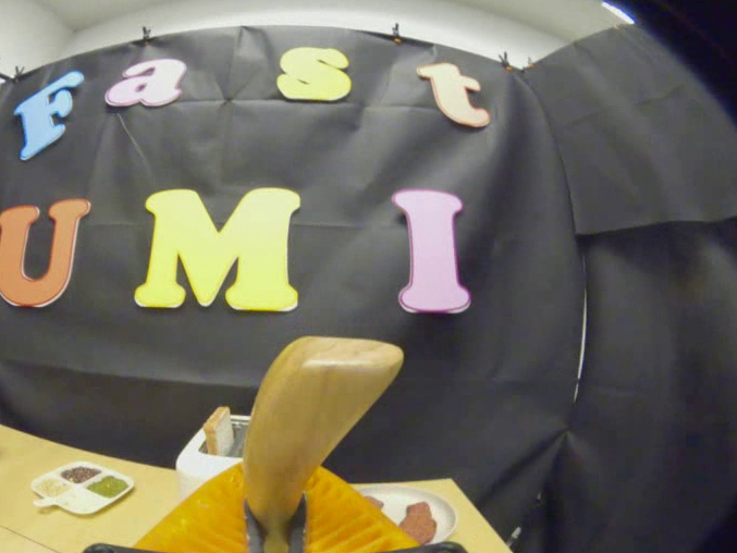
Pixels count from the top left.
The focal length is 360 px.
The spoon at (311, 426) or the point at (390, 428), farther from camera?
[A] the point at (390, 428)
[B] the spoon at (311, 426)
[A] the point at (390, 428)
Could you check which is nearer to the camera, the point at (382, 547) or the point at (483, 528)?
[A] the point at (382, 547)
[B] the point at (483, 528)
[A] the point at (382, 547)
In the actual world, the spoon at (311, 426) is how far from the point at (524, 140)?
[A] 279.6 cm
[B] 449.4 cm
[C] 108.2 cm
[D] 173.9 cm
[C] 108.2 cm
